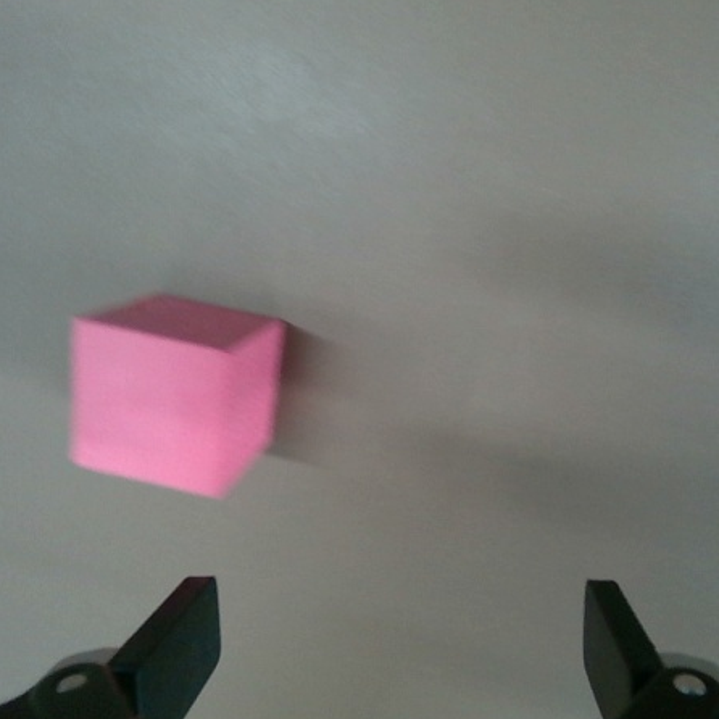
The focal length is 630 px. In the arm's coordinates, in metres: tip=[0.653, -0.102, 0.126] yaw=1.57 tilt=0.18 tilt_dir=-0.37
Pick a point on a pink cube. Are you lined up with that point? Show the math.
Pink cube: at (174, 373)
Going straight down, the gripper lands at: (436, 440)
Gap right in the image ~ -0.091 m
Gap up in the image ~ 0.048 m
Image right, in the arm's axes = (cos(yaw), sin(yaw)) = (cos(1.57), sin(1.57)) = (0.001, 1.000)
Image up, in the arm's axes = (-sin(yaw), cos(yaw)) = (-1.000, 0.001)
Move = gap right * image right + gap up * image up = -0.091 * (0.001, 1.000) + 0.048 * (-1.000, 0.001) = (-0.048, -0.091) m
New position = tip + move = (0.653, -0.102) + (-0.048, -0.091) = (0.605, -0.193) m
Distance to move = sqrt((-0.048)**2 + (-0.091)**2) = 0.103 m
Lined up (within 0.02 m)? 0.103 >= 0.02, so no
